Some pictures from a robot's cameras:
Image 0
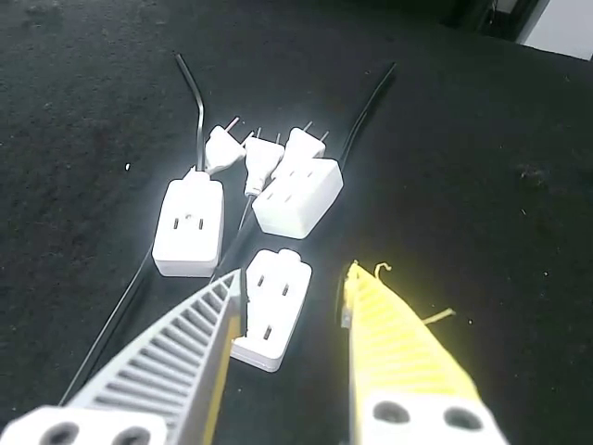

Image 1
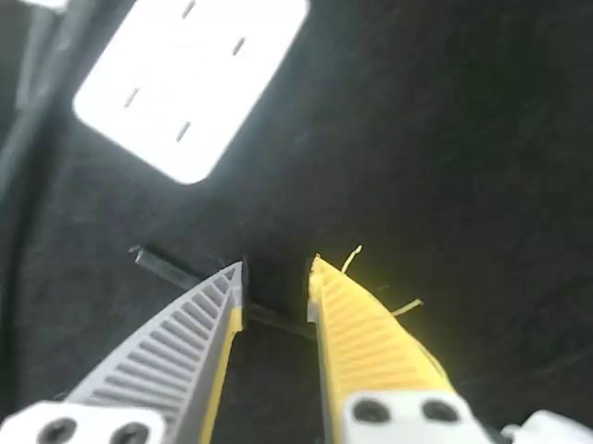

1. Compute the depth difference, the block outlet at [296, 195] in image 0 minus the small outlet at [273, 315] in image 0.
Roughly 3.2 cm farther from the camera.
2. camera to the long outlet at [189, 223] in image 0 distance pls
20.3 cm.
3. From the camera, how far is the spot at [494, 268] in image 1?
It's roughly 15.4 cm from the lens.
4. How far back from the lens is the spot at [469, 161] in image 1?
Roughly 14.4 cm.
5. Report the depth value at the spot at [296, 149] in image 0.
Its depth is about 25.6 cm.
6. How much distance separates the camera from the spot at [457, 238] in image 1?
Estimated at 15.1 cm.
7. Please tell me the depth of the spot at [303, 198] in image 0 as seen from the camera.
20.8 cm.
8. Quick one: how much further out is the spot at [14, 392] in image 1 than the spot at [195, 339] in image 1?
That's about 5.6 cm.
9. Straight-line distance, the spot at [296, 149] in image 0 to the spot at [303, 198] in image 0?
About 5.7 cm, straight-line.
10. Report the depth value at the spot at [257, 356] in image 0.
The spot at [257, 356] in image 0 sits about 16.8 cm away.
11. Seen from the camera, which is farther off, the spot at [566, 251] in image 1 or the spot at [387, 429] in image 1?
That's the spot at [566, 251] in image 1.
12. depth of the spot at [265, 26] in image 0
36.2 cm or so.
